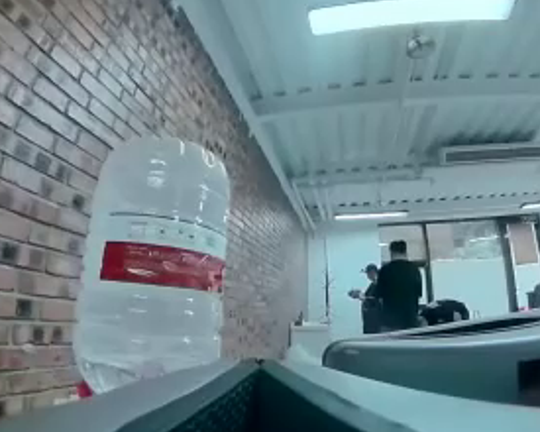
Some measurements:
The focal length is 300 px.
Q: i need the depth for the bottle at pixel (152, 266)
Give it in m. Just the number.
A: 0.378
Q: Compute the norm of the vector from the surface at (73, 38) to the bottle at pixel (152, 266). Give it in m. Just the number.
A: 0.779
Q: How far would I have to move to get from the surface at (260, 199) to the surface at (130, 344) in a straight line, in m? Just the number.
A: 2.052
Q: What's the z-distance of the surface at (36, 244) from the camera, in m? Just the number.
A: 0.594
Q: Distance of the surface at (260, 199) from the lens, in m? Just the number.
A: 2.368
